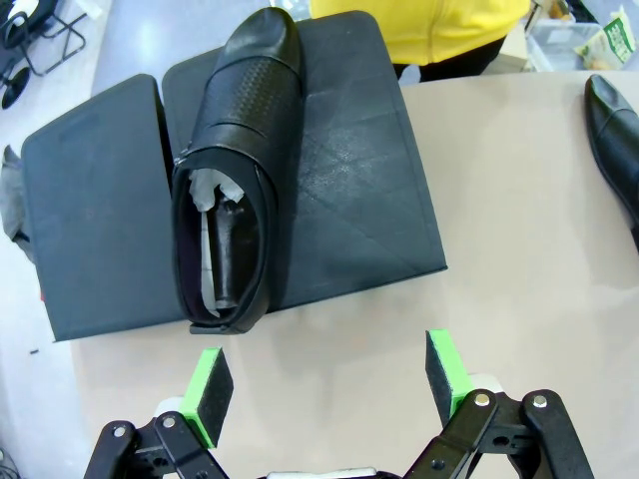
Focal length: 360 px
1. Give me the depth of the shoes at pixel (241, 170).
8.3 inches
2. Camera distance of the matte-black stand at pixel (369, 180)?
11.8 inches
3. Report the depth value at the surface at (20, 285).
59.7 inches
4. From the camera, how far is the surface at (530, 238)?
13.8 inches
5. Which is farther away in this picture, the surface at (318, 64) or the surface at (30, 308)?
the surface at (30, 308)
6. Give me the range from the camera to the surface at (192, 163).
8.3 inches
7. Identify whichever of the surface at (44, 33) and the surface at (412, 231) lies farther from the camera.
the surface at (44, 33)
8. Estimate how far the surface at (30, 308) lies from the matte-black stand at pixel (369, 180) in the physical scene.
80.0 inches
